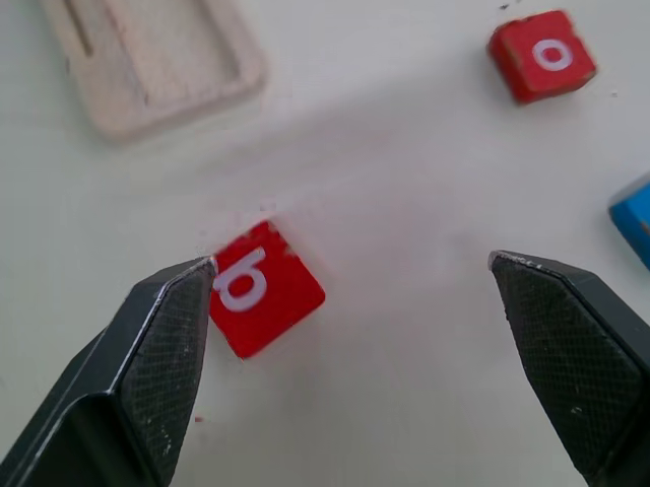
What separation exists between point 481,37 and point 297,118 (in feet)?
0.26

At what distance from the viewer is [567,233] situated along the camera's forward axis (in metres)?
0.13

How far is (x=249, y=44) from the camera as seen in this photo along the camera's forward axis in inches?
5.61

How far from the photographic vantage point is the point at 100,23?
13.9 centimetres

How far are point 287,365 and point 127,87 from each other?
0.347 ft

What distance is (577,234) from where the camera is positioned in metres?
0.13

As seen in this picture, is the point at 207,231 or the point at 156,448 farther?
the point at 207,231

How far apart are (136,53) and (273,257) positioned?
87 millimetres

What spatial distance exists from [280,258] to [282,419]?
4.6 centimetres

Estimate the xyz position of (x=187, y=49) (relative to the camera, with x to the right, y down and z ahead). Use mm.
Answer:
(-47, -68, 140)

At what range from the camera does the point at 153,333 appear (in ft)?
0.22

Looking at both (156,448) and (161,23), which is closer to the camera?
(156,448)

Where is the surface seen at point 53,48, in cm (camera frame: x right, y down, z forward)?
(-9.3, -6.8, 13.8)

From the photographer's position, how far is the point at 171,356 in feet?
0.24

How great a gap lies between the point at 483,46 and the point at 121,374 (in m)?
0.16

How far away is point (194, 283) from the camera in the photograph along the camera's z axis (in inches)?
3.39

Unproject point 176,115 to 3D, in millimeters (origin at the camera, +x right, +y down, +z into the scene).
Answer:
(-49, -43, 135)

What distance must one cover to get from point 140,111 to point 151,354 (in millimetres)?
98

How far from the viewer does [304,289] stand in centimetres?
12.0

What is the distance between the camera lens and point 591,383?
0.216 feet
